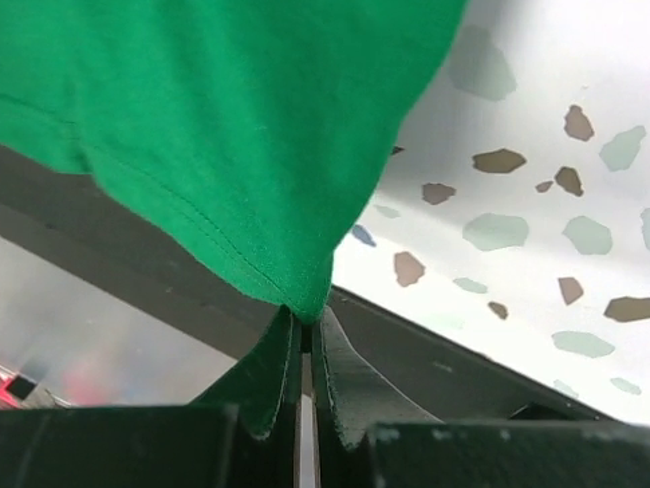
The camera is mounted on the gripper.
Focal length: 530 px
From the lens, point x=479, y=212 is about 6.4 inches away.
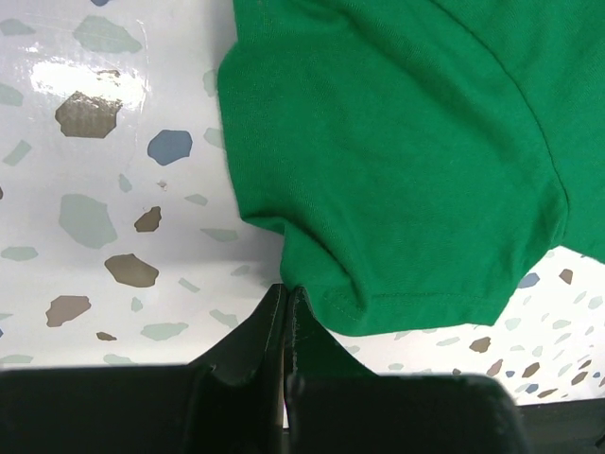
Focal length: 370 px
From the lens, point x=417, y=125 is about 5.7 inches away.
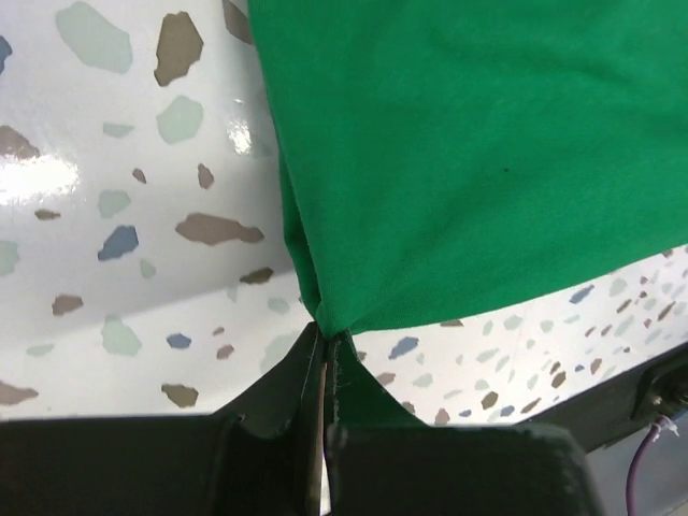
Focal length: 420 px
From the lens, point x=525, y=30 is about 5.6 inches away.
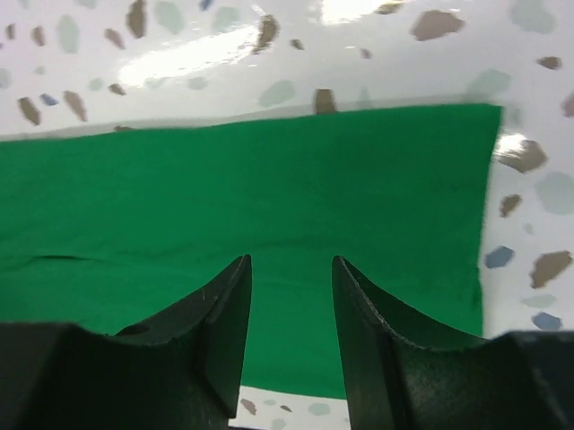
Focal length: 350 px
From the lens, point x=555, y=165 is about 6.6 inches away.
